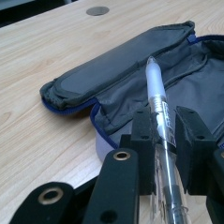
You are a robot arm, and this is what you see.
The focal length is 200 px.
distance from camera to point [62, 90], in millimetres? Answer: Close to 248 millimetres.
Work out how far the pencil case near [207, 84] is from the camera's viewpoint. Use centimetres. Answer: 23.6 centimetres, roughly.
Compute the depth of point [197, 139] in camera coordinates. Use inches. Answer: I'd say 2.8 inches.
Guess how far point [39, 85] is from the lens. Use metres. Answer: Point [39, 85] sits about 0.295 metres away.
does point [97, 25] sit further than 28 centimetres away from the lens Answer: yes
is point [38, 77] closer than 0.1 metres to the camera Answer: no
